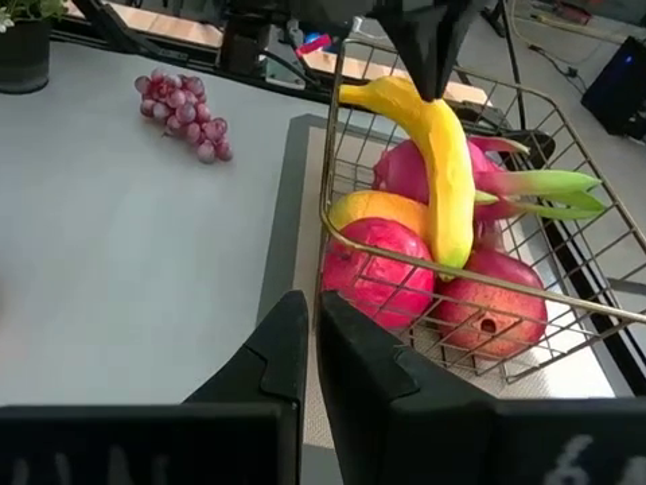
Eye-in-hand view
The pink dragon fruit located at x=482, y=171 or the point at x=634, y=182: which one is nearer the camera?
The pink dragon fruit located at x=482, y=171 is closer.
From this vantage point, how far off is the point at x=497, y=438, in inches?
The depth is 1.4 in.
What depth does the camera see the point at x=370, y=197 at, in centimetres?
Maybe 37.0 cm.
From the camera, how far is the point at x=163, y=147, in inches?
It's roughly 16.8 in from the lens.
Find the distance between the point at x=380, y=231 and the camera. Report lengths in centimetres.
It's about 31.9 cm away.
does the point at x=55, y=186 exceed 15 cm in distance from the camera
yes
